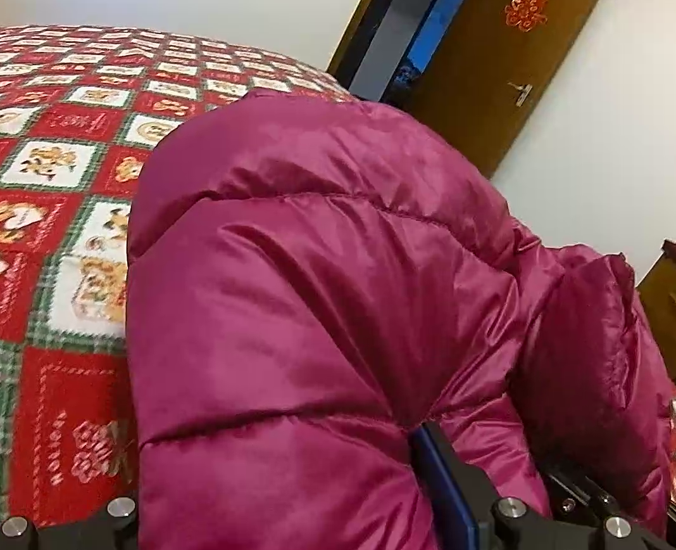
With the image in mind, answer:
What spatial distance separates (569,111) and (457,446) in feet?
7.350

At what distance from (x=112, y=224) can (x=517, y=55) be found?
2413 millimetres

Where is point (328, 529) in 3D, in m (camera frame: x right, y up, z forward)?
(-0.001, -0.047, 0.062)

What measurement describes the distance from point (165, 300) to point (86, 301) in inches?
4.95

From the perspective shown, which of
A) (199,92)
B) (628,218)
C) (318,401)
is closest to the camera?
(318,401)

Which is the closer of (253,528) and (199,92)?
(253,528)

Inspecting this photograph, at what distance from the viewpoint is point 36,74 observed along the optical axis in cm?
40.1

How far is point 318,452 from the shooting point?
0.235 feet

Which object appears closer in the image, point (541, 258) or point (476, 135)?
point (541, 258)

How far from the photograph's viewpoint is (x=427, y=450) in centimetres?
9.2

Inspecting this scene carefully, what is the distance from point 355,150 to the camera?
4.60 inches

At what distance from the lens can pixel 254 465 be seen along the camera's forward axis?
0.066 metres

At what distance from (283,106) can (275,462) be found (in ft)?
0.359

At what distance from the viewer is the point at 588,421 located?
3.95 inches

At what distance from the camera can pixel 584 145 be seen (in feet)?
5.434

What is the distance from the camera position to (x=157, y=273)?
0.094 m

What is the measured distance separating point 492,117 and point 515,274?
2.333 meters

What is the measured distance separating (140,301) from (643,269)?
6.367 ft

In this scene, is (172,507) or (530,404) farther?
(530,404)

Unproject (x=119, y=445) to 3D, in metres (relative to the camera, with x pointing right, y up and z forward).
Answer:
(-0.089, -0.067, 0.130)

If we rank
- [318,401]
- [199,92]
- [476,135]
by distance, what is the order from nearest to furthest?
1. [318,401]
2. [199,92]
3. [476,135]

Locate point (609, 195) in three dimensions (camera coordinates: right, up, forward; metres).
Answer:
(1.323, 0.434, 1.541)

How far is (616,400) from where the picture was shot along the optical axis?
0.311 feet
